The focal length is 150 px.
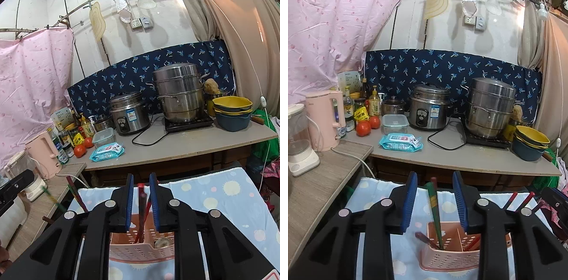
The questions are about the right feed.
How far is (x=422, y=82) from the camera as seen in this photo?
1.030 metres

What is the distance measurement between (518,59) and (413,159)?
117.6 cm

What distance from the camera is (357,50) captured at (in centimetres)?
81.0

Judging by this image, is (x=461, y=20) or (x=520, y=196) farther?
(x=461, y=20)

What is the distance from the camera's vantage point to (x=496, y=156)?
0.708 m

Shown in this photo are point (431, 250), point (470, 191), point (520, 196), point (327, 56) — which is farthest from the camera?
point (327, 56)

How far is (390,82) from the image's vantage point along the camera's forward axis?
1075 mm

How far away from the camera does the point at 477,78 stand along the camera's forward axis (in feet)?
2.361

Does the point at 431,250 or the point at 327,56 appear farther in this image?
the point at 327,56

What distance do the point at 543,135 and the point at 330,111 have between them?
113.1 cm

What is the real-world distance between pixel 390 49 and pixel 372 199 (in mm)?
1126

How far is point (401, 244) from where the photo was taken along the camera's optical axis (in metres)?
0.290

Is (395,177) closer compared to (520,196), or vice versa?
(520,196)

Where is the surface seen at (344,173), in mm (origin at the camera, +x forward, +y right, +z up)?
(434, -287, -115)

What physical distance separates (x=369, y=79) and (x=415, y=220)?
1.089 meters

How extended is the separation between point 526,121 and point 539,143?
1.278 ft

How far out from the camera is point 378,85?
1.093 m

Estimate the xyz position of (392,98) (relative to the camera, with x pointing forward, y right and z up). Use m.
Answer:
(1.014, -0.257, 0.306)

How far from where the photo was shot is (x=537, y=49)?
0.733m

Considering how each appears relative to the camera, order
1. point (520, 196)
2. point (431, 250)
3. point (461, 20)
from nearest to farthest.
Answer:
point (431, 250)
point (520, 196)
point (461, 20)

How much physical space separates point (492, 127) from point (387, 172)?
630mm

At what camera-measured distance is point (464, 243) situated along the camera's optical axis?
0.848 feet

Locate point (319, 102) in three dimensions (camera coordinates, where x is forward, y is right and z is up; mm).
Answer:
(438, -426, 141)
